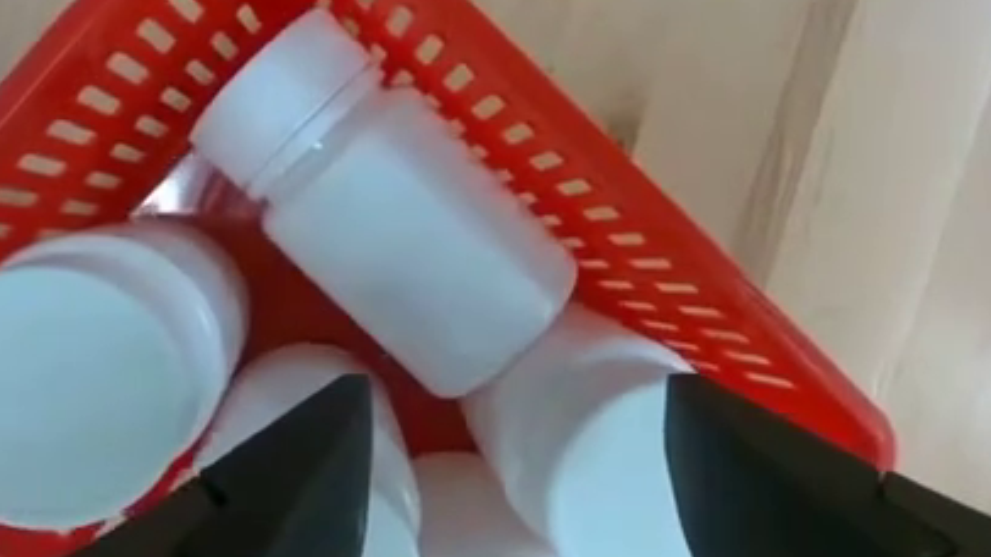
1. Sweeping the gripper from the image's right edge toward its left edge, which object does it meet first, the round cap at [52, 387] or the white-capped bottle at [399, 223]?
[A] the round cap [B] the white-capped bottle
[B]
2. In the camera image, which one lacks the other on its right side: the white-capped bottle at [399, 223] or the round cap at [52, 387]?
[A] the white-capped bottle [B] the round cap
[A]
